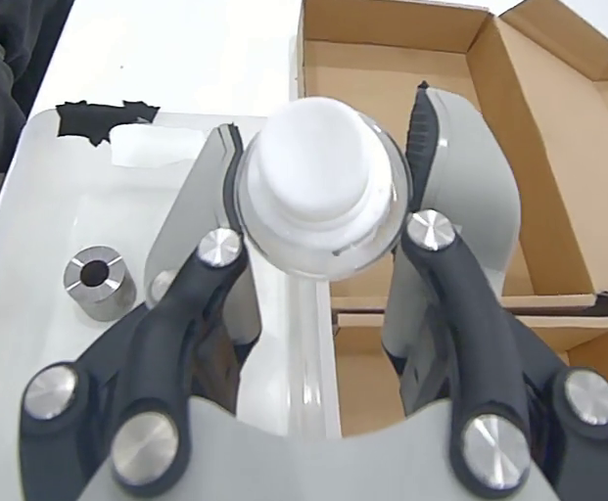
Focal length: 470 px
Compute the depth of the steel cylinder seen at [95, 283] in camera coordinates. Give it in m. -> 0.344 m
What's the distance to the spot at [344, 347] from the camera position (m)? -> 0.363 m
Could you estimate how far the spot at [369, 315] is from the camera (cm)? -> 32.4 cm
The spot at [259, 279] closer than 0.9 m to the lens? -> Yep
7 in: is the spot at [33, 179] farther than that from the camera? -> Yep
